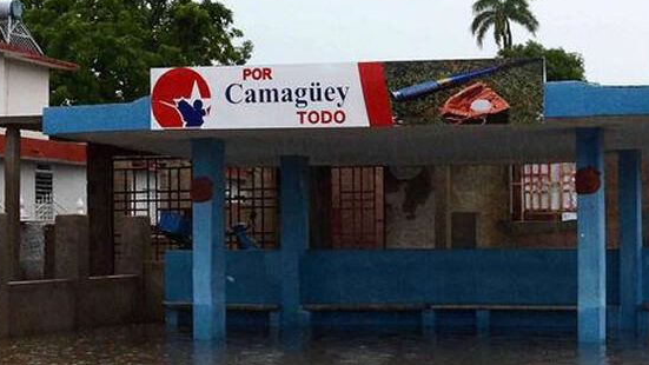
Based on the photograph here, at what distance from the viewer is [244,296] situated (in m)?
26.4

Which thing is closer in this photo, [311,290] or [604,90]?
[604,90]

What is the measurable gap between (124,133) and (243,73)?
2.16 meters

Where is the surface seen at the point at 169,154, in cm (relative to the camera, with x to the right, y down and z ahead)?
(-264, -47, 2784)

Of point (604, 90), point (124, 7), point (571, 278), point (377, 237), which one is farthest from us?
point (124, 7)

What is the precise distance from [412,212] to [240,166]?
429 cm

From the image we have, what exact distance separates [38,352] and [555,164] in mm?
14529

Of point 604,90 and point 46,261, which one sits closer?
point 604,90

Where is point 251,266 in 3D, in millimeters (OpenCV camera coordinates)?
(-1175, 1355, 26312)

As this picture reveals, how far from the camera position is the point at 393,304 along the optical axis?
2558 cm

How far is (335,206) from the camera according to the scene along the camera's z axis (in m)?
32.5

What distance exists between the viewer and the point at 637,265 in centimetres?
2465

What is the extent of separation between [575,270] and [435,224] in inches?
276

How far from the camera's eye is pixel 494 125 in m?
20.6

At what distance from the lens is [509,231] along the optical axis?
33453 mm

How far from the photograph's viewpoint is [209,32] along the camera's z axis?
176ft

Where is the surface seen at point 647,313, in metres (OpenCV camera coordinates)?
(4.79, 1.95, 24.28)

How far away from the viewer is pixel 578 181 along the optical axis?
21.9 meters

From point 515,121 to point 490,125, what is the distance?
1.07ft

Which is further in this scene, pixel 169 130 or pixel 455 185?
pixel 455 185

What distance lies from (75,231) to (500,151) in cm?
684

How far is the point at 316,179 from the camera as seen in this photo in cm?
3009

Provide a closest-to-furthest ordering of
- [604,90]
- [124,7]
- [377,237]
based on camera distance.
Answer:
[604,90], [377,237], [124,7]
